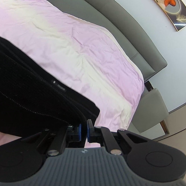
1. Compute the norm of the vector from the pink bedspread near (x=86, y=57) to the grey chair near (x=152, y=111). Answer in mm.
It comes to 752 mm.
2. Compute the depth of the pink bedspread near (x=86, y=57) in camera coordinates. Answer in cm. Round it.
Close to 60 cm.
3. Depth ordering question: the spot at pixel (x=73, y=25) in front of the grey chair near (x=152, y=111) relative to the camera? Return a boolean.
true
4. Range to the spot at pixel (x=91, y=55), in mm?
Close to 636 mm.
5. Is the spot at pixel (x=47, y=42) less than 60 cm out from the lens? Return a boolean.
true
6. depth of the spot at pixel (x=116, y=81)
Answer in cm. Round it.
Close to 66 cm.
